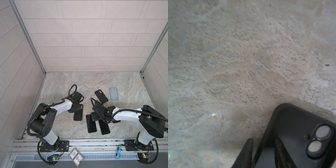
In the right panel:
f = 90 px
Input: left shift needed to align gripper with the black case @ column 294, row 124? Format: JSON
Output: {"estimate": false}
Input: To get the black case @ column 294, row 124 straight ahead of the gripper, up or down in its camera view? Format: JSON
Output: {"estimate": "up"}
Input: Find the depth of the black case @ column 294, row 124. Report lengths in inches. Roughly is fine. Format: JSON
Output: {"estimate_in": 4}
